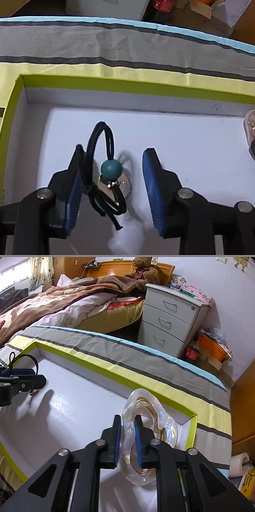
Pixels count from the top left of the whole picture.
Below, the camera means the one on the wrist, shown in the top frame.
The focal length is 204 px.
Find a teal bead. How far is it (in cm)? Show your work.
Location: (112, 169)
Edges: (100, 170), (122, 170)
Span in the image = 122 - 100 = 22 px
Physical span: about 1.3 cm
Depth = focal length * physical span / span in the image = 204 * 1.3 / 22 = 12.1 cm
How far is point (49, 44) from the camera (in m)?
0.178
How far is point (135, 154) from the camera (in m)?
0.140
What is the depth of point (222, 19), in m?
1.182
